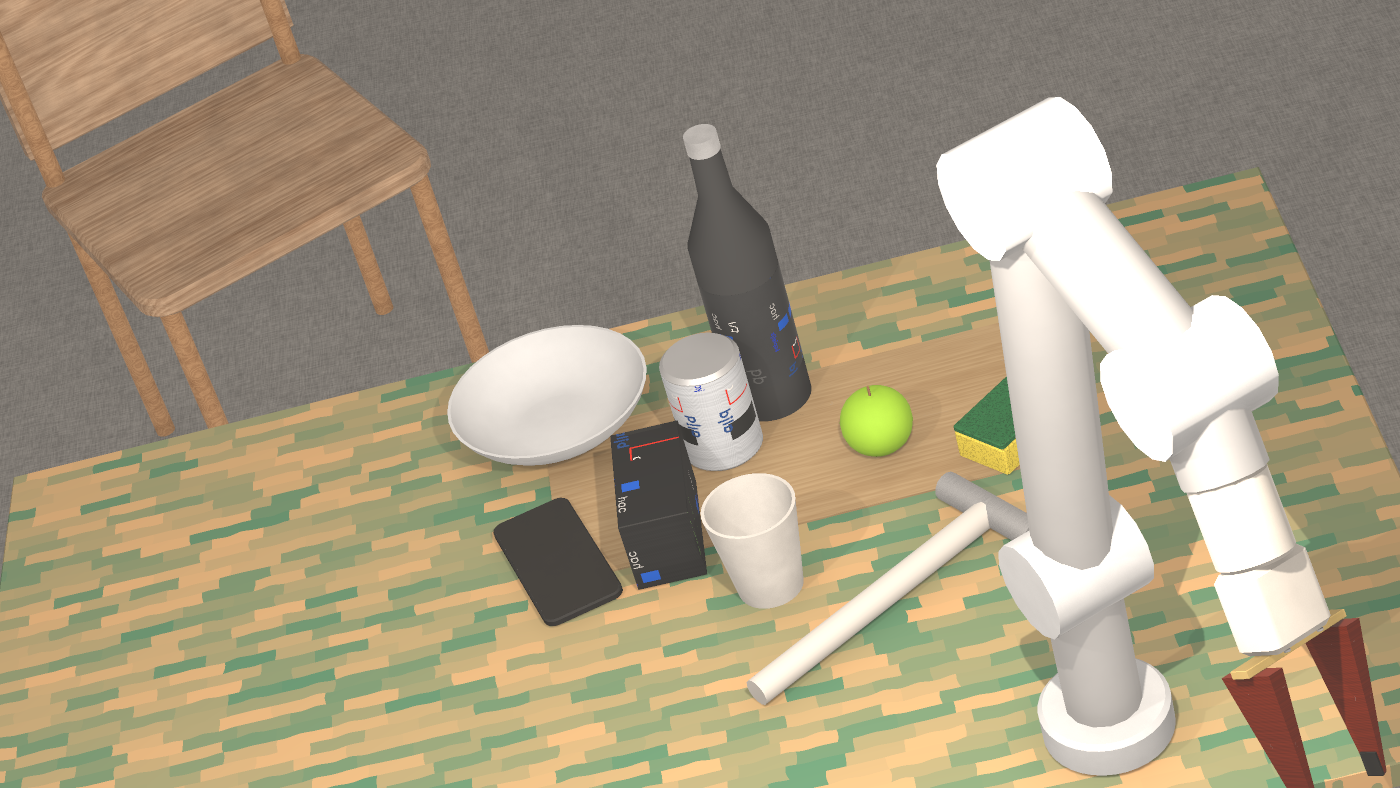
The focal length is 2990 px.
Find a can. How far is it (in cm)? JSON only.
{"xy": [711, 401], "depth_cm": 267.6}
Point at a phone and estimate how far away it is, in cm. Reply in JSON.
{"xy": [557, 561], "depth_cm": 267.3}
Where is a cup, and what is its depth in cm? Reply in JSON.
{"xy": [757, 537], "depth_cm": 251.1}
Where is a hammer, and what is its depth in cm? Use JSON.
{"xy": [895, 581], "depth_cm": 253.2}
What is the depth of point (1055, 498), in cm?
217.3
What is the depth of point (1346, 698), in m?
2.04
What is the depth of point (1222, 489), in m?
1.97
